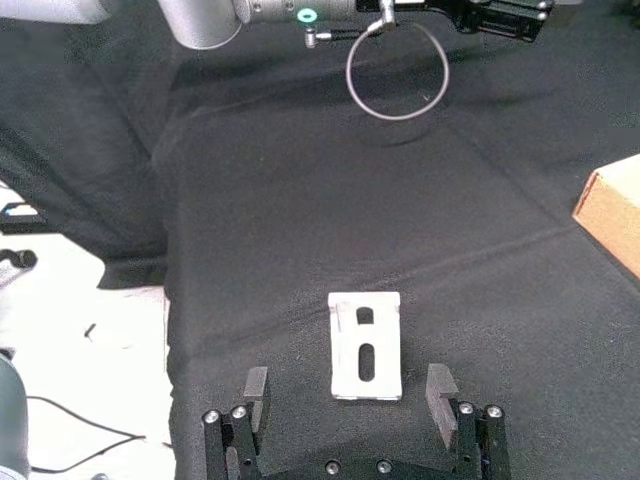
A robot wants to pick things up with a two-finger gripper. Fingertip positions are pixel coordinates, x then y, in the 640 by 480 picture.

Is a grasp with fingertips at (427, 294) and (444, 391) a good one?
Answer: No

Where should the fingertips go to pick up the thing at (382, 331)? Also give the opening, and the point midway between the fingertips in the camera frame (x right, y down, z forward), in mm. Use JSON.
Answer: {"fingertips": [[312, 353], [421, 355]], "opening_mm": 57, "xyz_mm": [25, 60, 206]}

